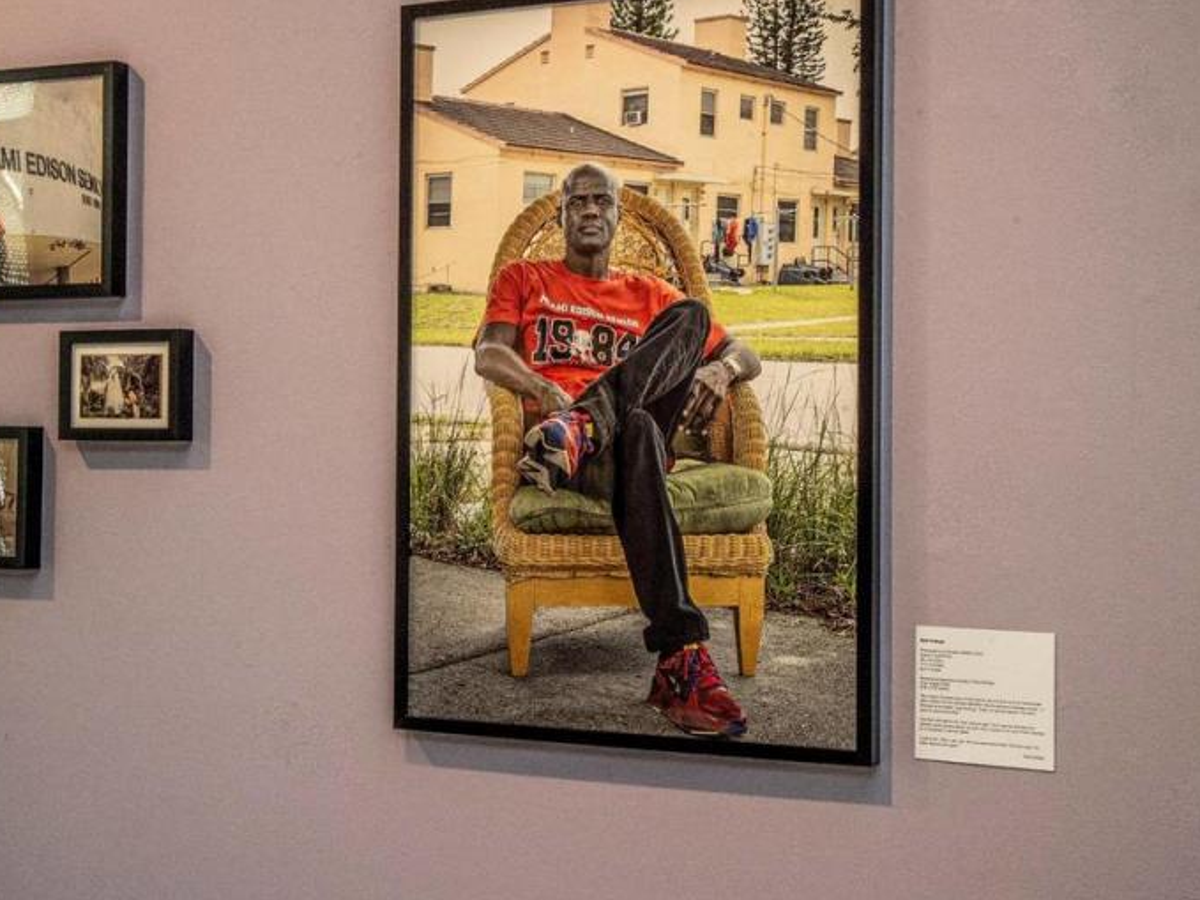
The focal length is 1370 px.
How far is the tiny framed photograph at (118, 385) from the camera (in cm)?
198.1
